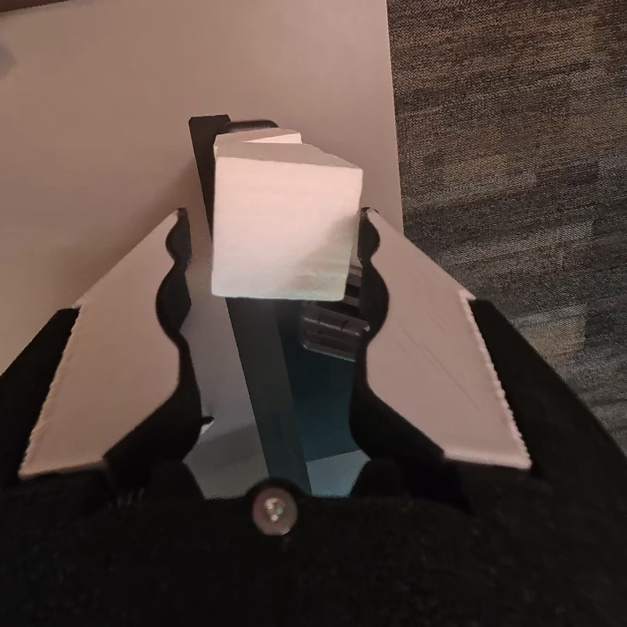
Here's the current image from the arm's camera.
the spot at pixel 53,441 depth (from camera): 2.5 in
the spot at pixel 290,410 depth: 19.6 in
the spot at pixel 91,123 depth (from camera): 12.4 in
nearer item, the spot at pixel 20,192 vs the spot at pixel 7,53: the spot at pixel 7,53
